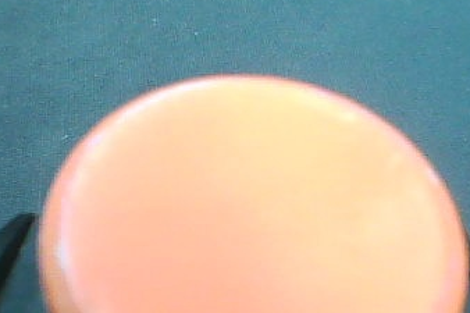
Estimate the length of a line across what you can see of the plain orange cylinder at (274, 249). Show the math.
Real span ≈ 4.8 cm
Endpoints: (38, 249), (467, 249)
Span in the image = 467 - 38 = 429 px
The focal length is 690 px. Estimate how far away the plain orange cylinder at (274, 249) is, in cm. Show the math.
Distance = focal length * real span / span in the image = 690 * 4.8 / 429 = 7.7 cm
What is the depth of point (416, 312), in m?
0.069
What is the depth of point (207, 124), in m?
0.089
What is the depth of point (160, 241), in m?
0.076
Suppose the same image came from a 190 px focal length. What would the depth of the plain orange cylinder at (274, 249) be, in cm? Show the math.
Distance = focal length * real span / span in the image = 190 * 4.8 / 429 = 2.1 cm
